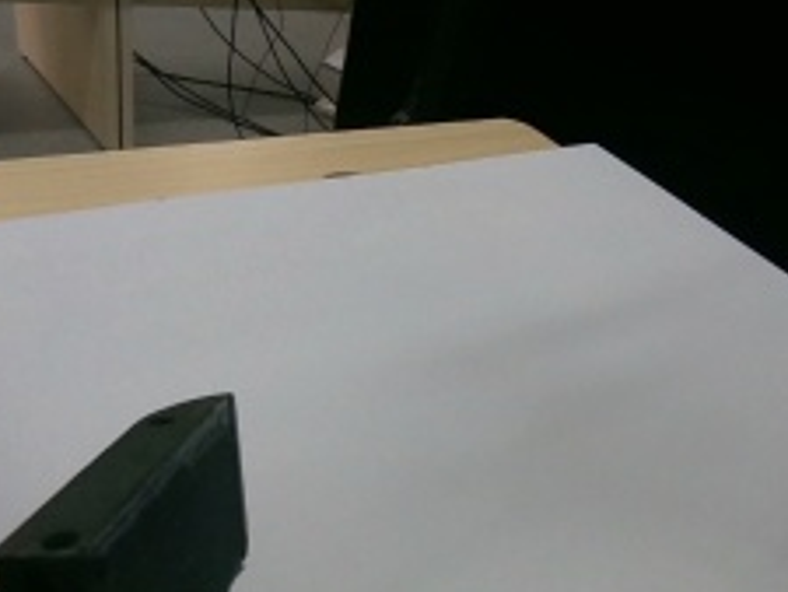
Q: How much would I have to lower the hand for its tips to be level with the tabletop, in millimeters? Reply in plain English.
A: The tips are 173 mm up.
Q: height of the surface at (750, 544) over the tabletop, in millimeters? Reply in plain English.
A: It's 0 mm up.
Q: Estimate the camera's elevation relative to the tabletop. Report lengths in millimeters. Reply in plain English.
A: It's 245 mm up.
